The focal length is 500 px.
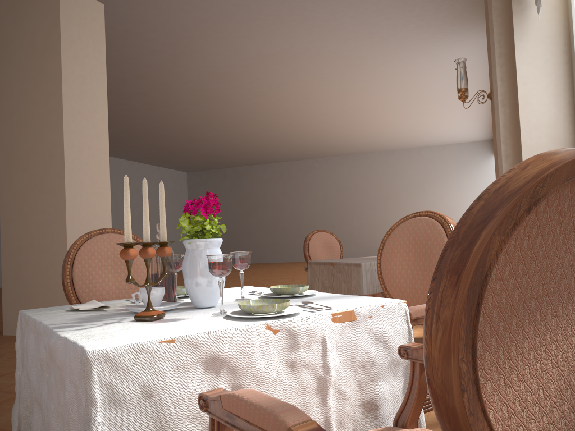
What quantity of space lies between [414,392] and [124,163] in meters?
17.8

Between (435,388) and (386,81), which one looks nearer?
(435,388)

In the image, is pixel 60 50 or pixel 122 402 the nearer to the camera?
pixel 122 402

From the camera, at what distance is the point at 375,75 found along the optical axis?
32.0 feet

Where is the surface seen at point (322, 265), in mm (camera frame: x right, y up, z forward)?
(259, -326, 3673)

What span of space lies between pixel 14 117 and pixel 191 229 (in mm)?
4876

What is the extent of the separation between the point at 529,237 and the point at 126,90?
34.1ft

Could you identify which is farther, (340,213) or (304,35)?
(340,213)

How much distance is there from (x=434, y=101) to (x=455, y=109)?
1.20 m

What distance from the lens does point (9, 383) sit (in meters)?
3.24

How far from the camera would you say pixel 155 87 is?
9.84 meters

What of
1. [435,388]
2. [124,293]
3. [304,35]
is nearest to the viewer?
[435,388]

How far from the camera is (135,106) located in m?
11.1

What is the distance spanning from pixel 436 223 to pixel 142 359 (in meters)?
1.27

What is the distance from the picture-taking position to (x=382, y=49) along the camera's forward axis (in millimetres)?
8431

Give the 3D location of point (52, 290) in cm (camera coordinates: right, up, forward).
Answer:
(-235, -69, 498)

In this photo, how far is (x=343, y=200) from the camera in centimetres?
1897

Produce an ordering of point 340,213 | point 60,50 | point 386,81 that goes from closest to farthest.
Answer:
point 60,50 < point 386,81 < point 340,213

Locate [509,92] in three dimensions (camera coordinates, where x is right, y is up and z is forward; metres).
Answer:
(1.67, 0.97, 3.75)

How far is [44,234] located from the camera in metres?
5.03

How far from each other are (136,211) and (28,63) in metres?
13.3

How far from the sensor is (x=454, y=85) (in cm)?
1068

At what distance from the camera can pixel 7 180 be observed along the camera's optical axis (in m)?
5.22
